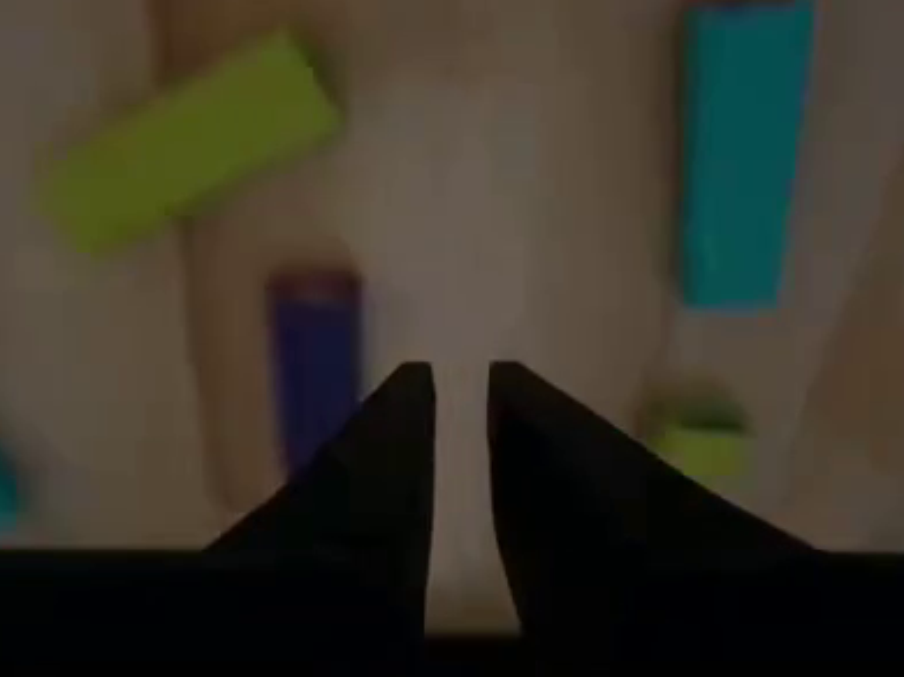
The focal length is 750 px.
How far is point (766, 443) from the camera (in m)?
0.237
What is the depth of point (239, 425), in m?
0.237
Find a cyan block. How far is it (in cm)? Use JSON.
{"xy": [738, 147], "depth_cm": 17.4}
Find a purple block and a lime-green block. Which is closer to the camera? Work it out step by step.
Purple block: pixel (314, 367), depth ~ 21.2 cm
Lime-green block: pixel (191, 140), depth ~ 17.8 cm
Compare the depths: 17.8 < 21.2
Closer: lime-green block
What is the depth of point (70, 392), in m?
0.232
